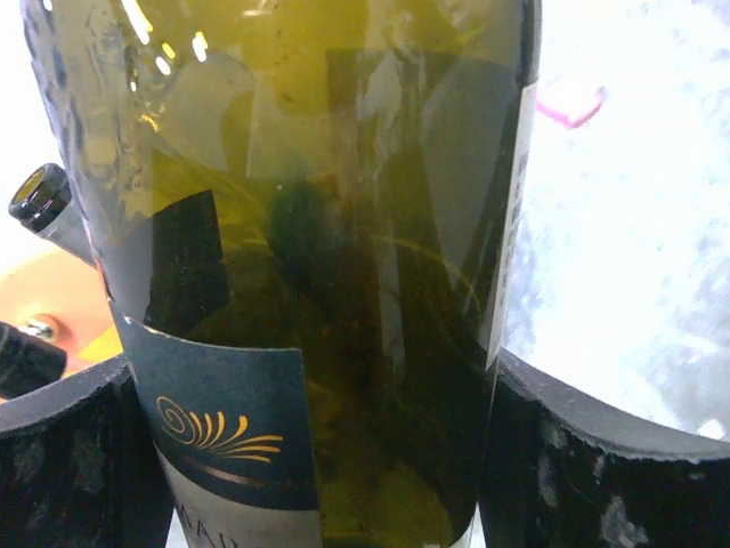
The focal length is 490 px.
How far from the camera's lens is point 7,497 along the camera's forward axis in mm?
61

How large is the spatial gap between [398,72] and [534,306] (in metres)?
0.348

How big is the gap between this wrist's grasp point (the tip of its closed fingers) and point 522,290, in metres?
0.275

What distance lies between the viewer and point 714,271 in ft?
1.058

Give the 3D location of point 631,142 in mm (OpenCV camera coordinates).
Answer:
(220, -109, 410)

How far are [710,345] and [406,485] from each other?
0.300m

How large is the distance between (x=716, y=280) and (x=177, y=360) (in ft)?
1.168

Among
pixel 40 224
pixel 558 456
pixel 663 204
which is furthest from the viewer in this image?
pixel 663 204

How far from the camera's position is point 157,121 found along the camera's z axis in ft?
0.182

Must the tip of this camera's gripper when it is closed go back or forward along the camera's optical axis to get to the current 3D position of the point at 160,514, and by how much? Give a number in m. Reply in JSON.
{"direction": "back", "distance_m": 0.040}

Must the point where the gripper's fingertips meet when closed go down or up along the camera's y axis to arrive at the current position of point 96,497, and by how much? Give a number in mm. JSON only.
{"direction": "down", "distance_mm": 20}

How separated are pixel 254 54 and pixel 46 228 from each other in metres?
0.176

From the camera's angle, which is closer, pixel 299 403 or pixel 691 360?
pixel 299 403

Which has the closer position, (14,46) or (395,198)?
(395,198)

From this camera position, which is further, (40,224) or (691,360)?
(691,360)

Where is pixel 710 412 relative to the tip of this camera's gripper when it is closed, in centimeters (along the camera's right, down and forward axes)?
(20.7, 6.1, 13.4)

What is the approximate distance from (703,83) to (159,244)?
479 millimetres

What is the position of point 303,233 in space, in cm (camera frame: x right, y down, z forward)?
(-0.7, -0.5, 6.0)

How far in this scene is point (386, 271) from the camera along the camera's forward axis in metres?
0.065

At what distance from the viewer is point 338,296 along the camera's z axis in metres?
0.064

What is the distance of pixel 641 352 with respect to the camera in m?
0.319

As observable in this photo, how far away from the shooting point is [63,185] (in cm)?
18.8

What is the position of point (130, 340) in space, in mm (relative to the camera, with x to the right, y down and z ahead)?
(-36, 10, 75)

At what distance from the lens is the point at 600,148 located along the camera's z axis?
42.3 cm

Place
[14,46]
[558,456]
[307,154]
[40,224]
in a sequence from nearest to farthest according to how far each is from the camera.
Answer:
[307,154] → [558,456] → [40,224] → [14,46]

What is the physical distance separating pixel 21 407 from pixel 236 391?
4.7 centimetres

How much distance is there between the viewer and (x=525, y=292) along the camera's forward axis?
0.387 metres
